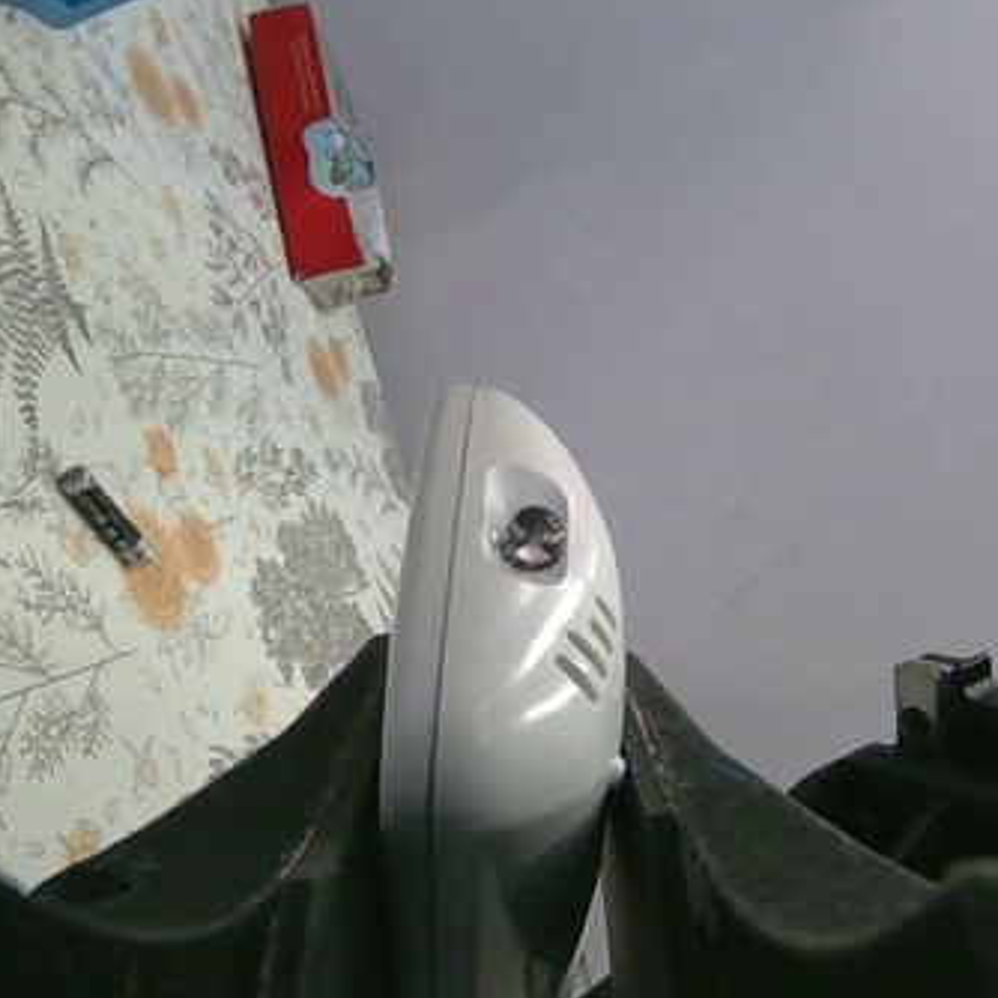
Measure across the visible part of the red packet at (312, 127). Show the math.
Physical size ≈ 18.4 cm
Endpoints: (286, 7), (349, 299)
Apparent size = √((349 − 286)² + (299 − 7)²) = 299 px
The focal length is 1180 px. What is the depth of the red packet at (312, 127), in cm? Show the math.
Distance = focal length × physical size / apparent size = 1180 × 18.4 / 299 = 72.6 cm
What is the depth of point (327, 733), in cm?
10.9
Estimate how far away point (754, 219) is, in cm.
78.6
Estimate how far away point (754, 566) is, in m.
0.789
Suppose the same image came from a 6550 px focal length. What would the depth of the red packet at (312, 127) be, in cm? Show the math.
Distance = focal length × physical size / apparent size = 6550 × 18.4 / 299 = 403.1 cm
